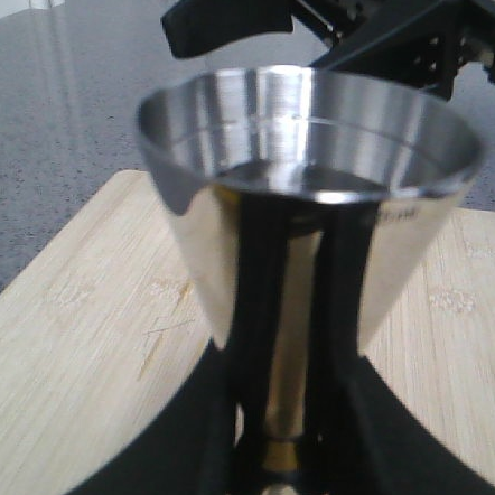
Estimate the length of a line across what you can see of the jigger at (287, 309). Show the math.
Physical size ~ 7.5 cm
Opposite edges: (287, 486), (289, 66)
Size in the image = sqrt((289 - 287)**2 + (486 - 66)**2) = 420 px
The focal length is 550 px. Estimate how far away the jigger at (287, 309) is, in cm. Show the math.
Distance from the camera = focal length * physical size / size in the image = 550 * 7.5 / 420 = 9.8 cm
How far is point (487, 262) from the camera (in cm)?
26.7
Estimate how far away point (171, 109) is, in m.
0.09
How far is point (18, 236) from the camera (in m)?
0.30
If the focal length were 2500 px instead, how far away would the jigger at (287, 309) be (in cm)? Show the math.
Distance from the camera = focal length * physical size / size in the image = 2500 * 7.5 / 420 = 44.6 cm
